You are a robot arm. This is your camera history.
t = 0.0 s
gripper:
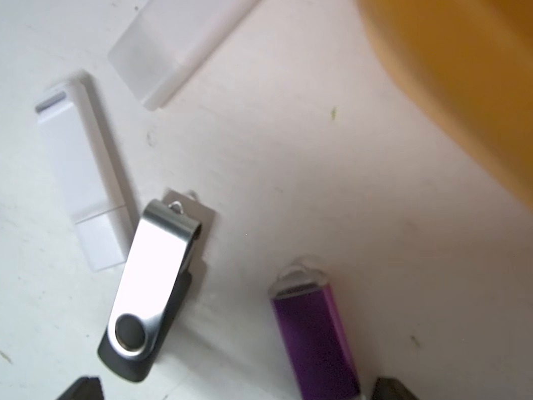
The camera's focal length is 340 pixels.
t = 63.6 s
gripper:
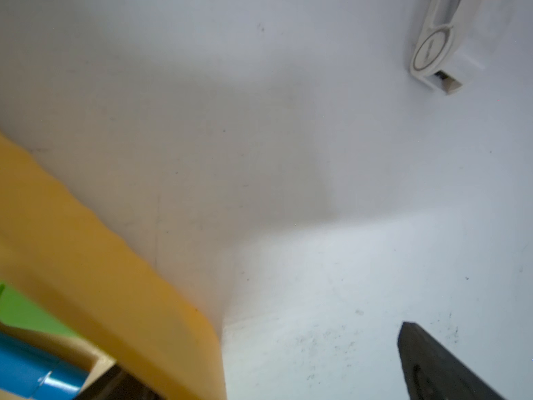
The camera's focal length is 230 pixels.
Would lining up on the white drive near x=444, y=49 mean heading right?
Yes

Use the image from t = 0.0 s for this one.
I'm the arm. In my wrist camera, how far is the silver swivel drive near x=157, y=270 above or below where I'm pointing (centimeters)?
Up 2.7 centimeters

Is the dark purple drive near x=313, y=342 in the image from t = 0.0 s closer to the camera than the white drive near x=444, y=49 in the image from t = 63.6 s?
Yes

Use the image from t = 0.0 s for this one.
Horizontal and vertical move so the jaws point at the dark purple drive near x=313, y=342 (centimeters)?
Right 2.3 centimeters, up 1.5 centimeters

